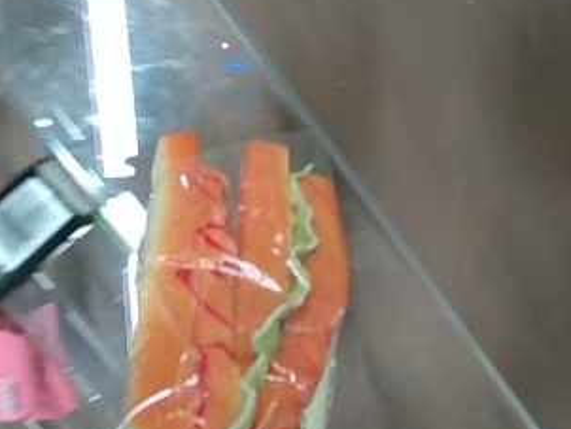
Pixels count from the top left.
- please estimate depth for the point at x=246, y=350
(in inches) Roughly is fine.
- Looks like 5 in.
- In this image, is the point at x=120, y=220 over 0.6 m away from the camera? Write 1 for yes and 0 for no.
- 0
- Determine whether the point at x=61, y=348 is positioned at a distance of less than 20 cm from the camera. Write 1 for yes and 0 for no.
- 0
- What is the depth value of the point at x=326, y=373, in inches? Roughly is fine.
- I'd say 6 in.
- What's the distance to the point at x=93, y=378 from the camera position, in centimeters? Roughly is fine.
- Depth: 42 cm.
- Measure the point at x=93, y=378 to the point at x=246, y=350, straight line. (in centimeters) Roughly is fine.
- Estimated: 32 cm.
